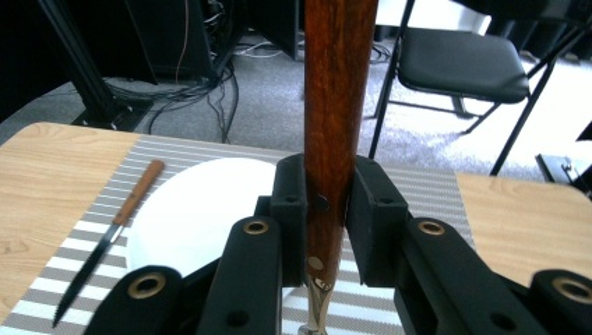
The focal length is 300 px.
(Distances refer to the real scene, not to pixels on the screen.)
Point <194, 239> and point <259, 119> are 116.7 cm apart.
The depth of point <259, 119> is 145.6 cm.
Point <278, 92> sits 160.3 cm from the camera.
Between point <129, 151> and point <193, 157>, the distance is 9.5 cm.
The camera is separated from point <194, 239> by 33.2 cm.
